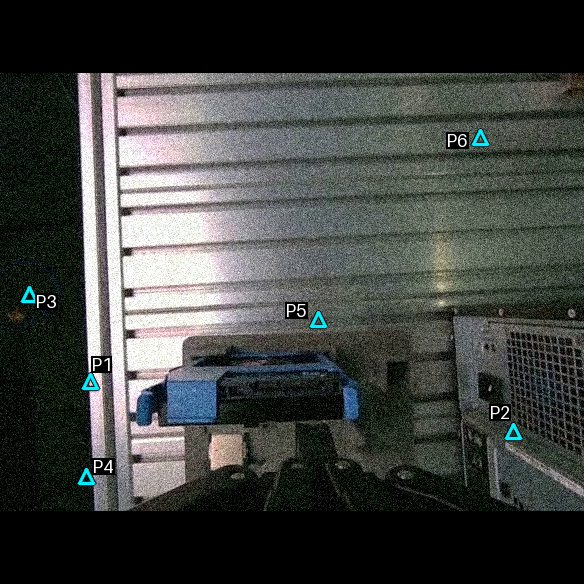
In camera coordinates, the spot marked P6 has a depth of 359mm.
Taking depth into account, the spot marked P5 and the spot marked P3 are 1131mm apart.
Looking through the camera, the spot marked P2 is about 283mm away.
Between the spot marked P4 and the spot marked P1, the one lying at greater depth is the spot marked P4.
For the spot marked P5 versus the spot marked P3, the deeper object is the spot marked P3.
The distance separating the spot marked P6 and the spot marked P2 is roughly 278mm.
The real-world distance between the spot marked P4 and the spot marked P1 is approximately 981mm.
